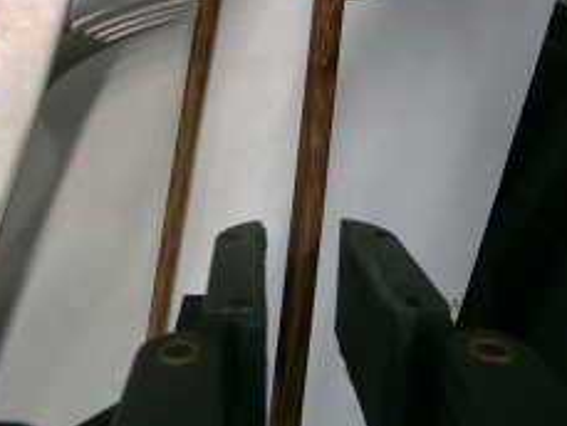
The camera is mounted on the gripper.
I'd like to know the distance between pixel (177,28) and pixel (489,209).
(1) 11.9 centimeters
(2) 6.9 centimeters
1
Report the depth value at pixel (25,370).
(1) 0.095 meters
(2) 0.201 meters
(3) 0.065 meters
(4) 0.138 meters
4
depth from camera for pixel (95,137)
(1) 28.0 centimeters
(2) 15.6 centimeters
2
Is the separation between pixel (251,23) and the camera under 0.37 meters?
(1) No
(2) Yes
2
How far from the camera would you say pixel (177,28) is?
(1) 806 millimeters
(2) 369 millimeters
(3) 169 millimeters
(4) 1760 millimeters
3
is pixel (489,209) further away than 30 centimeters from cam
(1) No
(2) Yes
1
